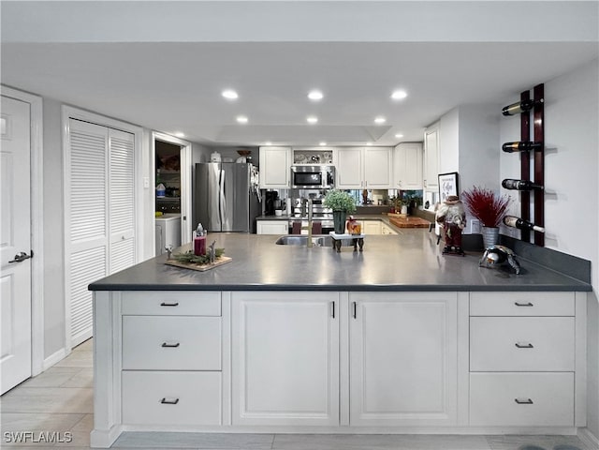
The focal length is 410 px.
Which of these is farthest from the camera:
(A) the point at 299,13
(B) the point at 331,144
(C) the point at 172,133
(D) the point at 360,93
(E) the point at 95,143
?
(B) the point at 331,144

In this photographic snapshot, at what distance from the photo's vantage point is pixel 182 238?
19.0 ft

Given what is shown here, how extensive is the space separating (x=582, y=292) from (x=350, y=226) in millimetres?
1621

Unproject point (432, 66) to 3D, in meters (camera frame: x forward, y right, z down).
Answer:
(2.30, 0.75, -0.90)

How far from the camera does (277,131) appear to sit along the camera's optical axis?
5.55 meters

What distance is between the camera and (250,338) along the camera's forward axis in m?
2.16

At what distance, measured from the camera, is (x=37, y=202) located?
2986mm

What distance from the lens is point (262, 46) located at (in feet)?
6.61

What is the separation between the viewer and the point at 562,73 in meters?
2.39

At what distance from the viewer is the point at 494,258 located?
7.95ft

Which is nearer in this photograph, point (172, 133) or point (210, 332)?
point (210, 332)

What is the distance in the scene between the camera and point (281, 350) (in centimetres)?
216

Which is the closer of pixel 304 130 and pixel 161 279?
pixel 161 279

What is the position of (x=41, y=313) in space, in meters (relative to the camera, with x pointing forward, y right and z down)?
(3.05, -1.93, 0.66)

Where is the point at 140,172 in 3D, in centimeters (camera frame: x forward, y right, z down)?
(443, -173, -58)

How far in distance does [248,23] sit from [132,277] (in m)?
1.46

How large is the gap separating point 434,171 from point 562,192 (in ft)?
5.33

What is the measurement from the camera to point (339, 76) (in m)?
2.48

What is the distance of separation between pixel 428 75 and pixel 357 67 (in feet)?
1.56

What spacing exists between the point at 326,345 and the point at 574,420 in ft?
4.46

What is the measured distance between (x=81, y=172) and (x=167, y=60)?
5.89ft

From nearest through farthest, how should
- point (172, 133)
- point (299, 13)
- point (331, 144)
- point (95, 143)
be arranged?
1. point (299, 13)
2. point (95, 143)
3. point (172, 133)
4. point (331, 144)

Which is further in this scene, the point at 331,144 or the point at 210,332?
the point at 331,144
